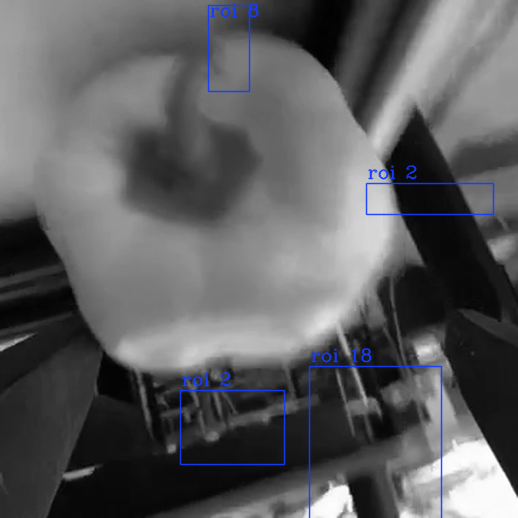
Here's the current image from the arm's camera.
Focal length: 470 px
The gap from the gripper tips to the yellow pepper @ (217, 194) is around 0.04m.
